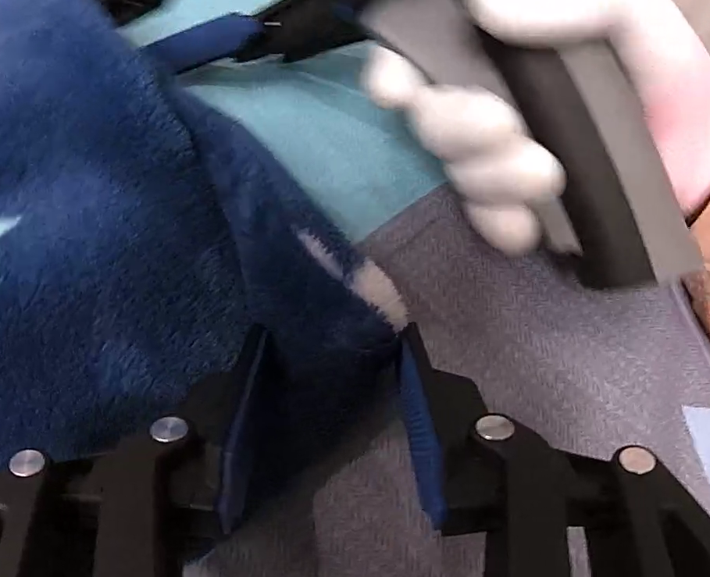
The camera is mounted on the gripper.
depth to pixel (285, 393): 110 millimetres.
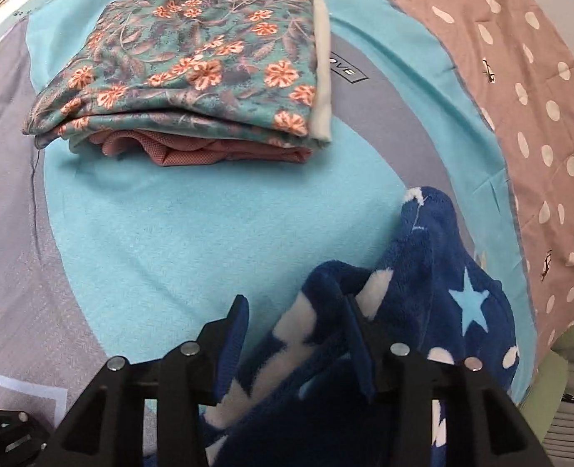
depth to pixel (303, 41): 129 millimetres.
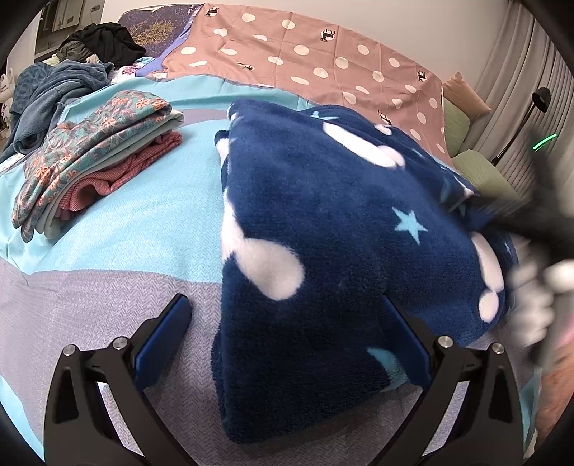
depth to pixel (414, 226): 117 millimetres.
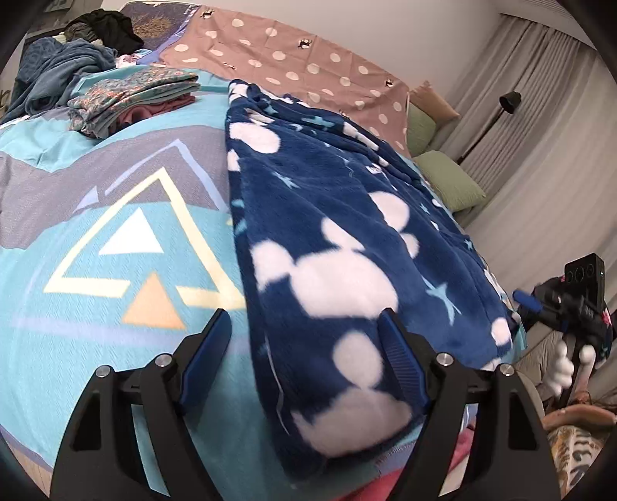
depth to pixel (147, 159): 177 millimetres.
